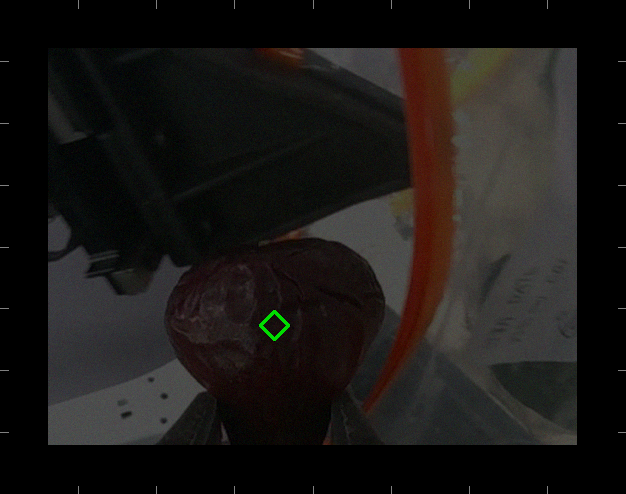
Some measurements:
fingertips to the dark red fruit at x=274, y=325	2.8 centimeters
